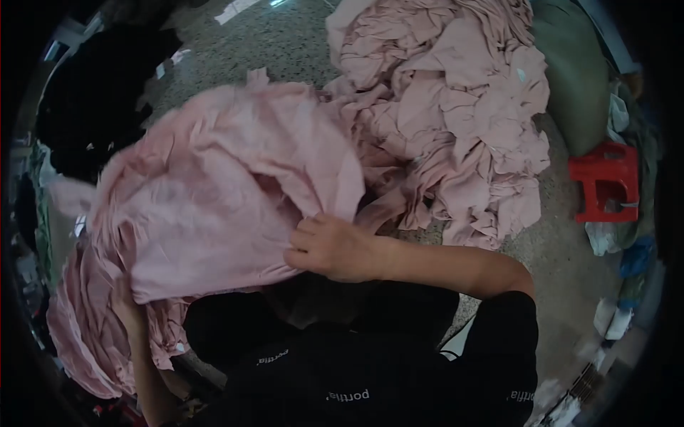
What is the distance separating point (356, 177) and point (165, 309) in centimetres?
61.8

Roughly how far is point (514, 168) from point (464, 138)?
0.23m

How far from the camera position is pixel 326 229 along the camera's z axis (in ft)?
0.87

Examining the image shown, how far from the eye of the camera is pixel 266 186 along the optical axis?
40.1 cm

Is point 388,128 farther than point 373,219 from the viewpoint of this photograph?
No

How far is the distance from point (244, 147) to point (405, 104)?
1.229ft

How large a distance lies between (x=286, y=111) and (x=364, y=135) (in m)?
0.24

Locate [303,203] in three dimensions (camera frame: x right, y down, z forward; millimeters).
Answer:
(-53, -8, 339)

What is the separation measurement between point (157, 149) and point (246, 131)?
0.815 ft

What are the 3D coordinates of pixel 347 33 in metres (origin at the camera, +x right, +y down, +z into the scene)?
(0.023, -0.398, 0.378)

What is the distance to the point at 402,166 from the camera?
57.1 cm

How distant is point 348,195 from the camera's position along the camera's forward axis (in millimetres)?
324

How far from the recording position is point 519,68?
370mm

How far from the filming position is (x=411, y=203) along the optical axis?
1.812 ft

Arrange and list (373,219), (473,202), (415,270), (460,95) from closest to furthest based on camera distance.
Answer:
(415,270), (460,95), (473,202), (373,219)

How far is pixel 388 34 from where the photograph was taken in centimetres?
35.7

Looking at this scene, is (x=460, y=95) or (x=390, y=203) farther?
(x=390, y=203)

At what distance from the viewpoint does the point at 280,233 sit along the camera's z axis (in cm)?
31.5

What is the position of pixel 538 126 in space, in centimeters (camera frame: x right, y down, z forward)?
(92.4, -38.0, 62.8)

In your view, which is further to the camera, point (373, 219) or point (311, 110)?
point (373, 219)

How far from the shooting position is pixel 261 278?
269 millimetres

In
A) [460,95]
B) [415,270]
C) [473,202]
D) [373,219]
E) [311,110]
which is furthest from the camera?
[373,219]

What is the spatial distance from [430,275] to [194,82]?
0.87 m
